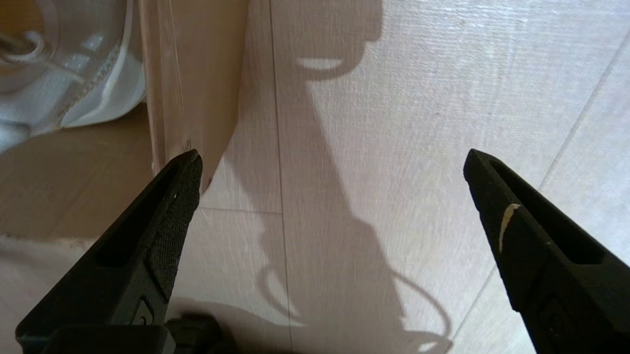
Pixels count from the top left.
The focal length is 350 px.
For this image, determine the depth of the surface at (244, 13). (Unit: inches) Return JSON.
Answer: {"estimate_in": 7.9}
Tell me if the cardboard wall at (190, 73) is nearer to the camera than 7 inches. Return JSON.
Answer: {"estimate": true}
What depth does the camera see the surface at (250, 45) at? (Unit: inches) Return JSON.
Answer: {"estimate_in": 8.6}
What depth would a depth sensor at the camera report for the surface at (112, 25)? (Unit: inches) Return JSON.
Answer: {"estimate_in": 6.5}
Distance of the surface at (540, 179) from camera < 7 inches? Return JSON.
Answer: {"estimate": false}
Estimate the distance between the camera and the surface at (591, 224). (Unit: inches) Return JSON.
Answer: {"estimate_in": 11.3}
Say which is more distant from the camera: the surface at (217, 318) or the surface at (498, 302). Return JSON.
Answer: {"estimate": "surface at (217, 318)"}
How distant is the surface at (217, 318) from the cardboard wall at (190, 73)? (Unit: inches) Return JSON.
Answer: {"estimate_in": 15.4}
